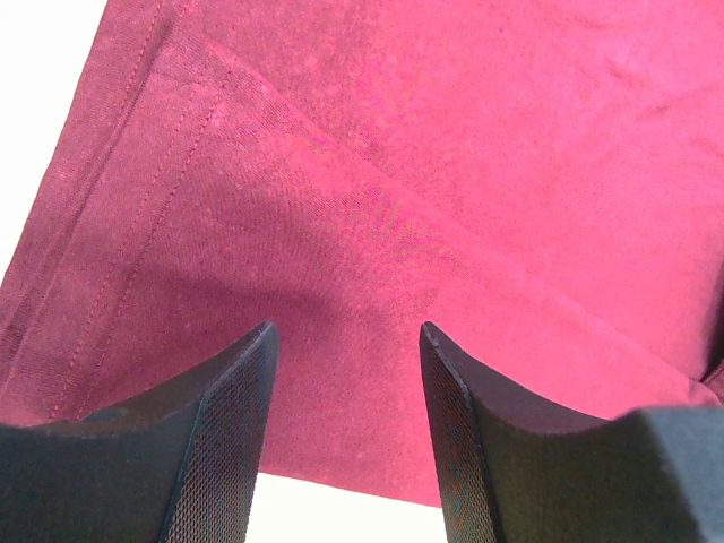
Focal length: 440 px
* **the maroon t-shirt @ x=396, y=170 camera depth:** 7.1 in
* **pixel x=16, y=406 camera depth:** 5.4 in
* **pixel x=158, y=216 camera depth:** 5.8 in
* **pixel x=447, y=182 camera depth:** 7.5 in
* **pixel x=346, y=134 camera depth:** 6.7 in
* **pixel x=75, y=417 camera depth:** 5.7 in
